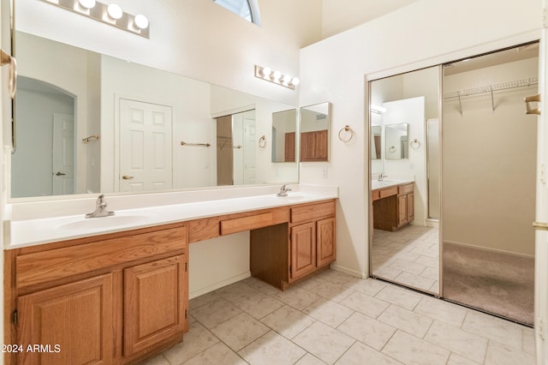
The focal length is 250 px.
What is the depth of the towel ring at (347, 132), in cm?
264.5
